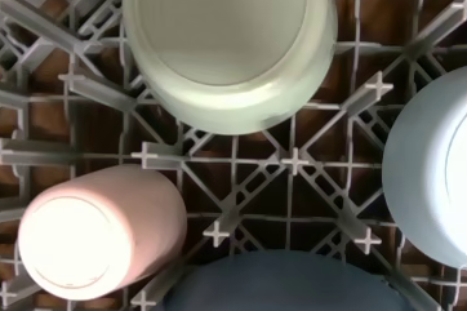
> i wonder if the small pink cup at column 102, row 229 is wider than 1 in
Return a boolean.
true
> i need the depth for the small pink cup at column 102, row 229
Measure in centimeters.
The small pink cup at column 102, row 229 sits about 19.5 cm away.
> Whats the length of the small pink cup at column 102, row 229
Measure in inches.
I'd put the small pink cup at column 102, row 229 at 3.9 in.
